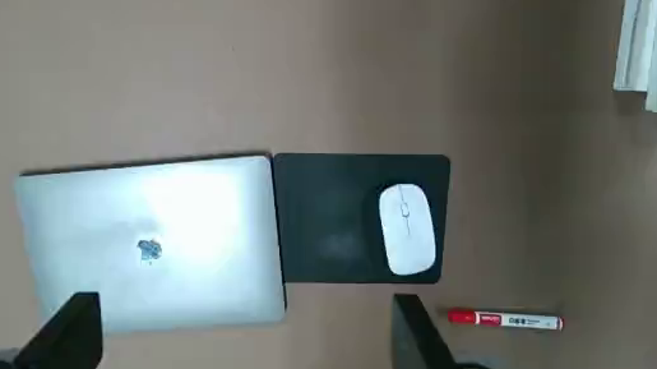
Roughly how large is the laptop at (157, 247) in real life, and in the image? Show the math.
Actual span: about 30.6 cm
Opposite edges: (30, 258), (277, 237)
Span in pixels = sqrt((277 - 30)^2 + (258 - 237)^2) = 248 px
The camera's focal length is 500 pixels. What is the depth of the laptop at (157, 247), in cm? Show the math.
Distance from the camera = focal length * actual span / span in pixels = 500 * 30.6 / 248 = 61.7 cm
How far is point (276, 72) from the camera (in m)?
0.564
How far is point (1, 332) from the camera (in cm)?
63.3
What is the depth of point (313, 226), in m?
0.598
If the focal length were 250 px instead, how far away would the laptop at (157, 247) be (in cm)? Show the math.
Distance from the camera = focal length * actual span / span in pixels = 250 * 30.6 / 248 = 30.8 cm
